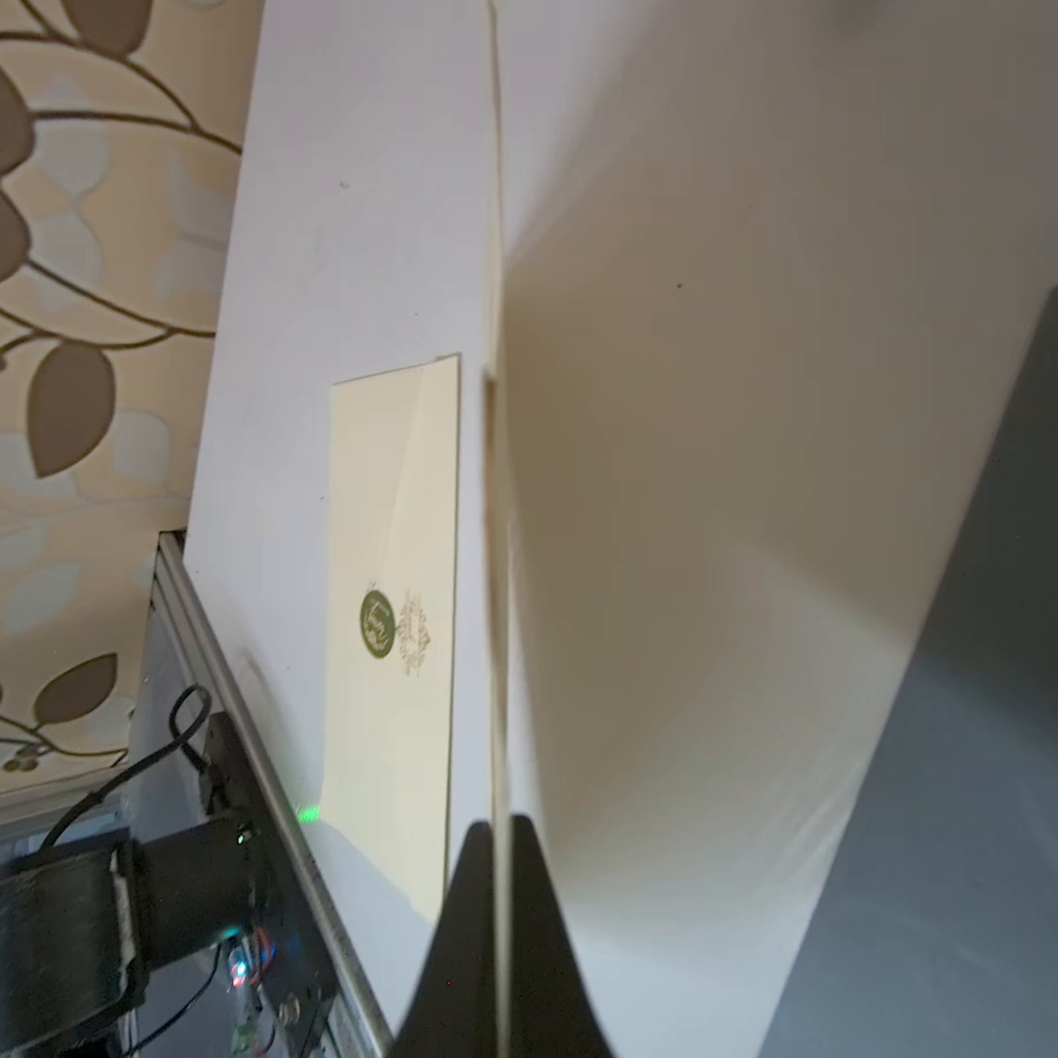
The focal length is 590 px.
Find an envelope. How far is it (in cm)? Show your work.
Pixel: (389, 413)
Edge pixels: (383, 873), (395, 371)
Span in the image = sqrt((395 - 383)^2 + (873 - 371)^2) = 502 px
Actual span ≈ 22.2 cm
Depth = focal length * actual span / span in the image = 590 * 22.2 / 502 = 26.1 cm
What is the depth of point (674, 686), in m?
0.168
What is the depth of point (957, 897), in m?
0.121
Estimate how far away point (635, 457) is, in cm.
17.8
